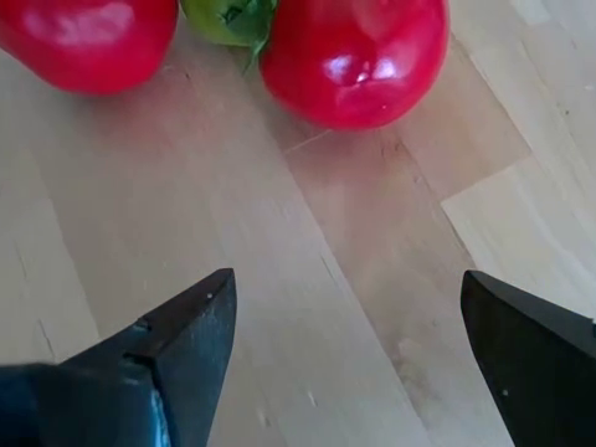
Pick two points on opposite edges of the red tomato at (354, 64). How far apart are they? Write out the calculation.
Real size ≈ 6.2 cm
Edge pixels: (260, 64), (441, 64)
Apparent size = 441 - 260 = 181 px
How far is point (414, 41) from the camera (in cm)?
12.6
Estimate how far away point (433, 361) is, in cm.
14.9
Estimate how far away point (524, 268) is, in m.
0.158
